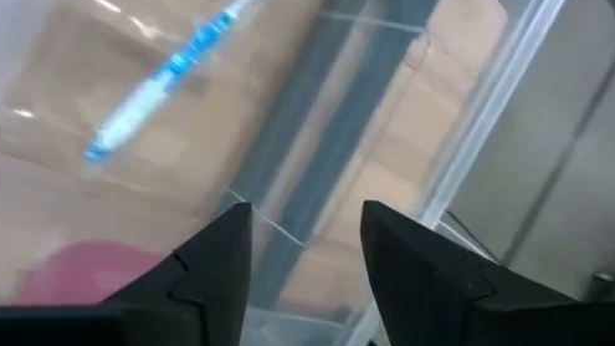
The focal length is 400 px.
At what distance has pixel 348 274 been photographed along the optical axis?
1.244 feet

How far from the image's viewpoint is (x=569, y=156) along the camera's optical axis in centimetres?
221.9

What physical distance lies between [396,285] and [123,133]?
0.208m

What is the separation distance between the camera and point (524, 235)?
224.5 centimetres

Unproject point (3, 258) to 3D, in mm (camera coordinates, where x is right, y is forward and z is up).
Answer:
(-180, 226, -51)

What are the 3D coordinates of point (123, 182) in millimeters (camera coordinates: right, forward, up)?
(-117, 249, -6)

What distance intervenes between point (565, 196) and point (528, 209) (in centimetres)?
33.2

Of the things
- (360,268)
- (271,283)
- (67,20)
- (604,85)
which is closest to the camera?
(67,20)

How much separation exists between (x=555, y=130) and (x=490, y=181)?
19.26 inches

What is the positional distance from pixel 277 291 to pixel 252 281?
0.022 meters

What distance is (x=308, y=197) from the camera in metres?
0.325

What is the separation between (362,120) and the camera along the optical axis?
32.0 centimetres

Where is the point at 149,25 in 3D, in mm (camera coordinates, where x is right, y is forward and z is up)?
(-93, 227, 87)

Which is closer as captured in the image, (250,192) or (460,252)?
(460,252)

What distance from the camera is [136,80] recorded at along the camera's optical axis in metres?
0.234

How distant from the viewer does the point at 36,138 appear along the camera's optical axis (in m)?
0.216

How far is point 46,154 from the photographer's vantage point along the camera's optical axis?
22.1 cm

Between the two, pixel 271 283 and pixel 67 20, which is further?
pixel 271 283

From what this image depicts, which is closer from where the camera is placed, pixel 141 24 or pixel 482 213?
pixel 141 24

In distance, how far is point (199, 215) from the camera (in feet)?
0.937

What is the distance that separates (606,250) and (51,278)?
3.421 metres

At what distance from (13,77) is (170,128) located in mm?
90

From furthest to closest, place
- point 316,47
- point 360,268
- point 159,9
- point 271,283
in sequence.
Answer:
1. point 360,268
2. point 271,283
3. point 316,47
4. point 159,9
